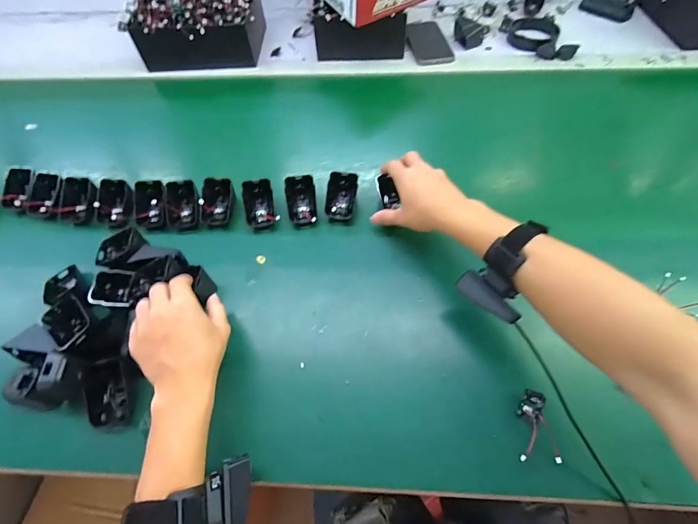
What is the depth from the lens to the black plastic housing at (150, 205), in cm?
51.9
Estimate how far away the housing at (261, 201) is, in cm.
51.4
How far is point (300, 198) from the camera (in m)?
0.498
